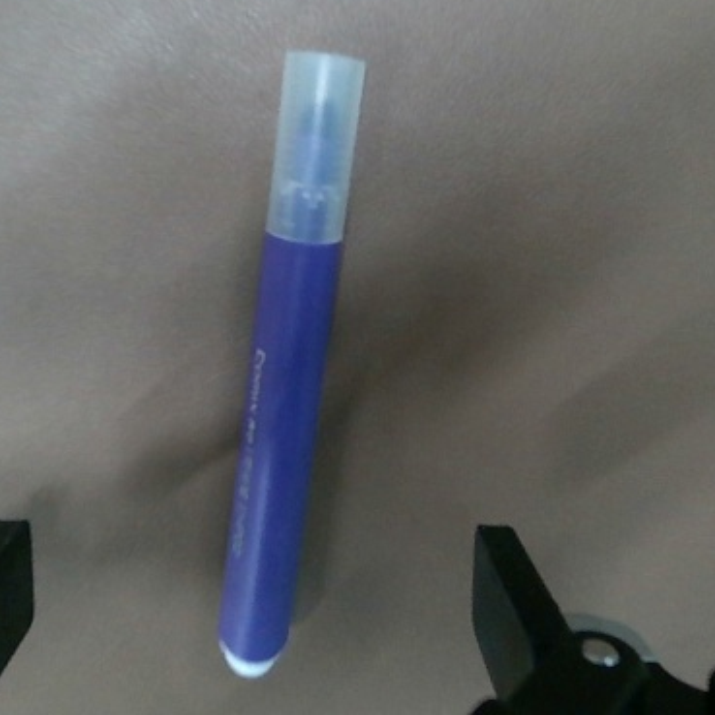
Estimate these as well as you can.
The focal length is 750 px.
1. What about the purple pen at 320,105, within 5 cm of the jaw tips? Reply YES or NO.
NO.
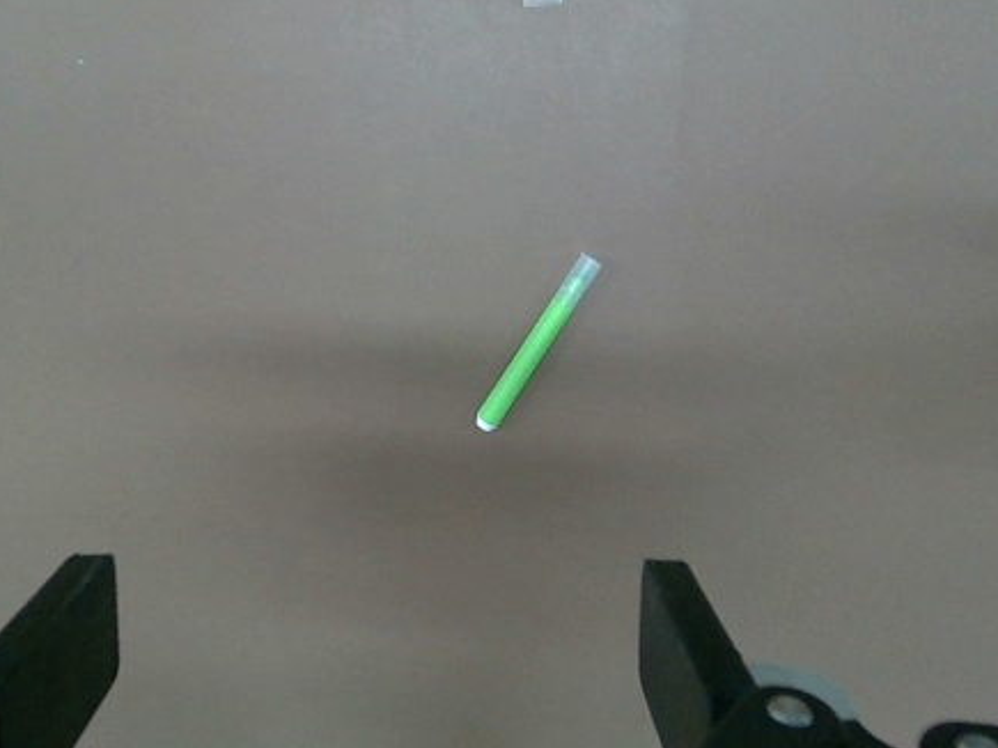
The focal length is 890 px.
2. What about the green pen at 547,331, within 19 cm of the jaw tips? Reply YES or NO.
NO.
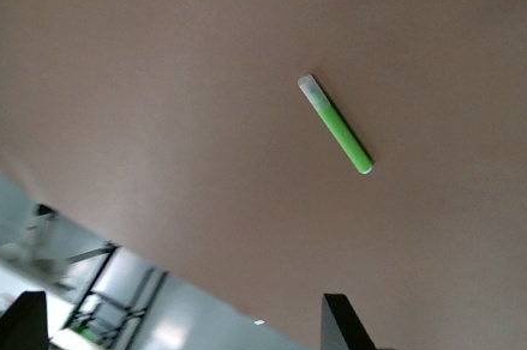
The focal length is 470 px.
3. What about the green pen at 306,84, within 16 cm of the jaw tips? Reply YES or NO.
NO.
